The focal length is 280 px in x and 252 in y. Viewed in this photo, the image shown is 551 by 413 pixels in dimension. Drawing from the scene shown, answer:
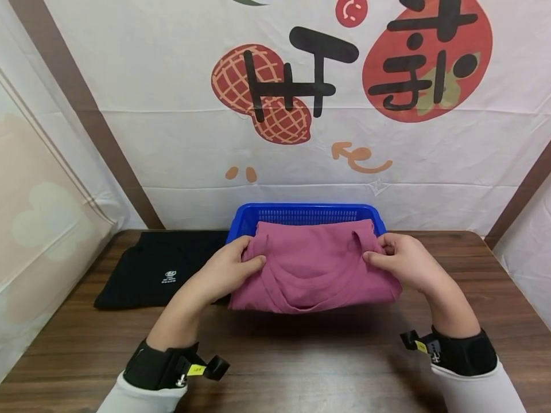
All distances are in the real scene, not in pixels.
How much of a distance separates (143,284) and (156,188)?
23.7 cm

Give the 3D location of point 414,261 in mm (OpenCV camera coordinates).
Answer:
(206, 91, 386)

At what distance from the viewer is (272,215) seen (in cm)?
72.8

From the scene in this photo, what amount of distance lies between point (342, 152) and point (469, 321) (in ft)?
1.379

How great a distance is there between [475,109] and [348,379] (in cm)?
62.4

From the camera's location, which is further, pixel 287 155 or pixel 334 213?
pixel 334 213

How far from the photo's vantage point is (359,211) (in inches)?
27.35

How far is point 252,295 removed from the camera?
0.450 m

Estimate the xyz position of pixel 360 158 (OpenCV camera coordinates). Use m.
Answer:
(0.193, -0.123, 0.610)

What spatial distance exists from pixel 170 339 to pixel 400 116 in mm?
575

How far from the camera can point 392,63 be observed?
46.8 centimetres

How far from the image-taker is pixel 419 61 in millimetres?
464

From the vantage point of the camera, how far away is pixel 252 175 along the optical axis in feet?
2.131

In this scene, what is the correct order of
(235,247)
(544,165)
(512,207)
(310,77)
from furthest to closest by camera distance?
(512,207) → (544,165) → (310,77) → (235,247)

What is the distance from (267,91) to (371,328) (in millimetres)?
553

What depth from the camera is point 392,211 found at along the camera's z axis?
2.321 ft

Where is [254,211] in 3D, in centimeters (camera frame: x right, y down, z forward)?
(-5.0, 1.4, 70.7)

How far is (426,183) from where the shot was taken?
0.644m

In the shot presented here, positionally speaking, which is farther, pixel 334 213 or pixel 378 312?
pixel 334 213

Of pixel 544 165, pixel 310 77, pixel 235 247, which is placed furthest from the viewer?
pixel 544 165

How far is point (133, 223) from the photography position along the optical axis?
0.806 metres

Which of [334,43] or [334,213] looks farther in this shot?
[334,213]

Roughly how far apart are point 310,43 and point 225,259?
1.360 feet
